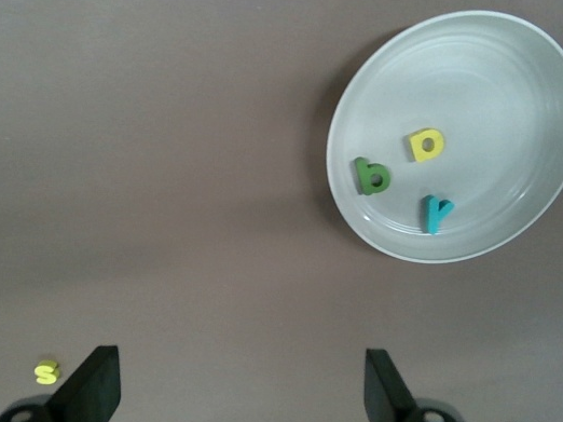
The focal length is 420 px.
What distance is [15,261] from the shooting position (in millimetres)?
371

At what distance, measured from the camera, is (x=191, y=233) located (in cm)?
36.8

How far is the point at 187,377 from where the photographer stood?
1.419 ft

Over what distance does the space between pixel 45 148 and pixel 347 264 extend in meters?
0.277

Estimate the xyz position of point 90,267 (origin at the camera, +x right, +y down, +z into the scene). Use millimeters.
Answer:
(-175, 51, 376)

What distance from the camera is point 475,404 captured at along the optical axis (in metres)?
0.463

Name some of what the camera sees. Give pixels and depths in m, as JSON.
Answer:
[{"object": "beige plate", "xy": [531, 54], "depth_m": 0.305}, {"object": "day letters", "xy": [427, 146], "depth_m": 0.340}]

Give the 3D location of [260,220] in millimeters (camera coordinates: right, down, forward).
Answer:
(-19, 8, 366)

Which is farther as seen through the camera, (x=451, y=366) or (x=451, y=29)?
(x=451, y=366)

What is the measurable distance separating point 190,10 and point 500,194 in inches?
11.49

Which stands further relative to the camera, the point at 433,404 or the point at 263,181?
the point at 433,404

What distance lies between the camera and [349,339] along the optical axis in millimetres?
421

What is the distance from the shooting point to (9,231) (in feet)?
1.176

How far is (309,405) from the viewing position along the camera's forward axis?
455mm

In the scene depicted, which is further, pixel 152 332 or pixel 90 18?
pixel 152 332

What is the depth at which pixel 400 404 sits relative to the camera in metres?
0.115

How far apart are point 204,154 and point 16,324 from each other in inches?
10.03

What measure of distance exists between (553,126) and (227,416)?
0.419 metres
